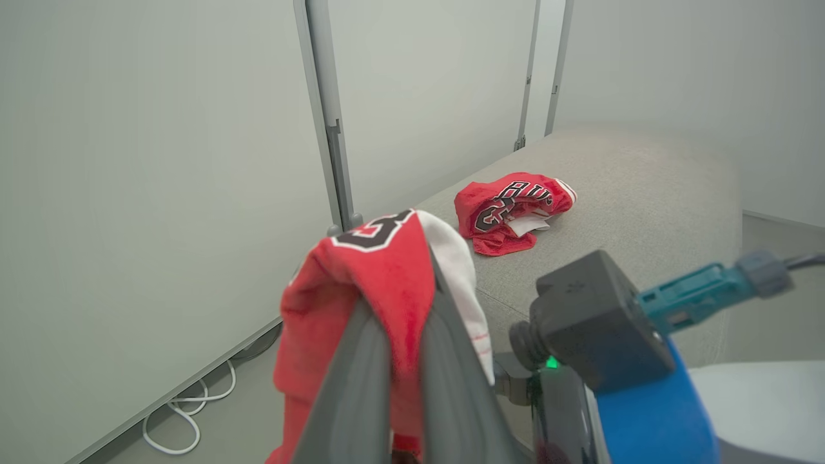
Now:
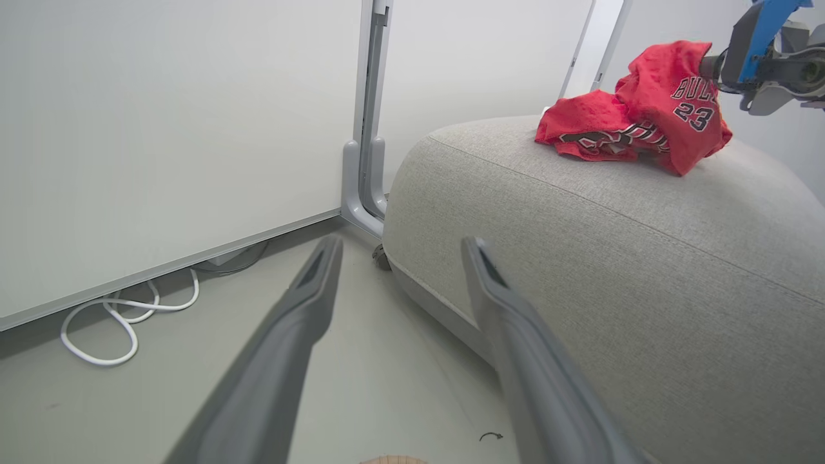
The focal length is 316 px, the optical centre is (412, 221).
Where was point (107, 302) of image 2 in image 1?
[170, 402]
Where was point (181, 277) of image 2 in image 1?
[221, 368]
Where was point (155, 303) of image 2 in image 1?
[205, 395]
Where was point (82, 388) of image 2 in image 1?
out of view
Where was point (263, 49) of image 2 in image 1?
[244, 194]
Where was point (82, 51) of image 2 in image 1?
[117, 249]
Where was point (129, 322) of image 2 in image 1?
[189, 415]
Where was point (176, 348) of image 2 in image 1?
[227, 430]
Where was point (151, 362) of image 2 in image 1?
[212, 445]
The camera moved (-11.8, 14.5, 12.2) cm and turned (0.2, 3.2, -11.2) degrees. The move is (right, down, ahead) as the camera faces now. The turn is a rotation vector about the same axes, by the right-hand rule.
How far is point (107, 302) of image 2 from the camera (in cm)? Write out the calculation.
Same point in image 1: (170, 402)
Lens distortion: too large to triangulate
Estimated depth: about 49.5 cm
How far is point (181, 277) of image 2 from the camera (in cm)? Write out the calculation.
Same point in image 1: (221, 368)
Lens distortion: small
Without the rotation = (221, 368) rotated by (-0.2, -3.2, 11.2) degrees = (169, 332)
Shift in y = 332 - 277 = 55 px
Pixels from centre = 332 - 221 = 111 px
Depth = (focal length * move down - pixels from centre * move ahead) / shift = (316 * 14.5 - 111 * 12.2) / 55 = (4582 - 1354.2) / 55 = 3227.8 / 55 = 58.7 cm
